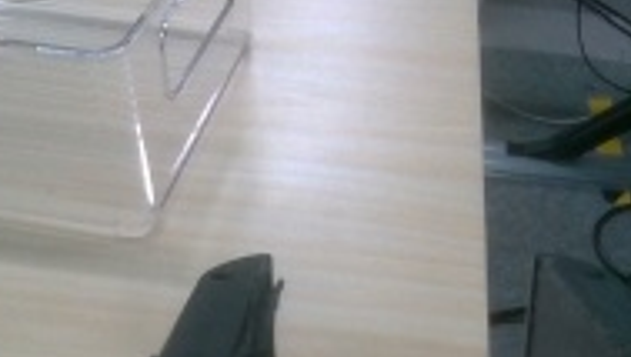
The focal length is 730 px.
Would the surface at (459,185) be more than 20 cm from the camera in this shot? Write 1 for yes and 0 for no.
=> 1
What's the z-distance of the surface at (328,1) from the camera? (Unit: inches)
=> 16.5 in
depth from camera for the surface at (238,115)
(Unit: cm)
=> 33.6 cm
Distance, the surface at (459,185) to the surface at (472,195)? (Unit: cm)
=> 0.8 cm
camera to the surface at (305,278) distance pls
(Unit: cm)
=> 26.0 cm
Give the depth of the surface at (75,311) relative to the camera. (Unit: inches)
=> 9.8 in
